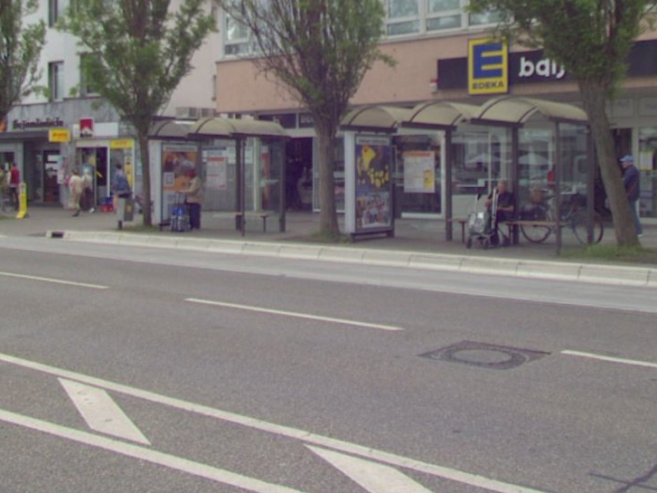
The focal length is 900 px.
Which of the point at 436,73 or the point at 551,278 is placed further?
the point at 436,73

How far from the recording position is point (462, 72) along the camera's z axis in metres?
22.1

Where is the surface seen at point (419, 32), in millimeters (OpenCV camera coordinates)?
(2362, -5395, 23103)

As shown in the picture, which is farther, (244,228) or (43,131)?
(43,131)

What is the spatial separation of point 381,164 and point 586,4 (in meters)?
6.30

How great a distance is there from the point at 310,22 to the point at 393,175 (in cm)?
362

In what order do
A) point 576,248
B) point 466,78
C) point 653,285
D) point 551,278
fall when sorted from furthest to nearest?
1. point 466,78
2. point 576,248
3. point 551,278
4. point 653,285

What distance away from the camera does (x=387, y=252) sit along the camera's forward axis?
16321 mm

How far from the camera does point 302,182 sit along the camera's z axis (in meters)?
29.4

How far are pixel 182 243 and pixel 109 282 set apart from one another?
7.33 metres

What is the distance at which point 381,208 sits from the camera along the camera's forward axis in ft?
63.1

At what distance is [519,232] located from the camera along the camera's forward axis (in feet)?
57.7

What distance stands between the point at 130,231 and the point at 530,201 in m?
10.3

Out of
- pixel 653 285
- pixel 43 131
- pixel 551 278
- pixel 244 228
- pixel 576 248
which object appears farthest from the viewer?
pixel 43 131

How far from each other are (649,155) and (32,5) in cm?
2526

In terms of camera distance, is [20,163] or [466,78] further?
[20,163]

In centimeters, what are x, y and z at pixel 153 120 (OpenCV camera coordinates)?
(-456, -318, 2302)

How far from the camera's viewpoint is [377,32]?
19.1 m

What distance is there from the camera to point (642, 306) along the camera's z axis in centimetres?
1015

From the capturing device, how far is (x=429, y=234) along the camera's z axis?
68.0ft

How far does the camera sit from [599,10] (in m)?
14.2

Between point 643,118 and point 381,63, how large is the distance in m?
6.68

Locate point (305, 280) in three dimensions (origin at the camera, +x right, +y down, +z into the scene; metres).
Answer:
(-0.34, 0.46, 12.72)
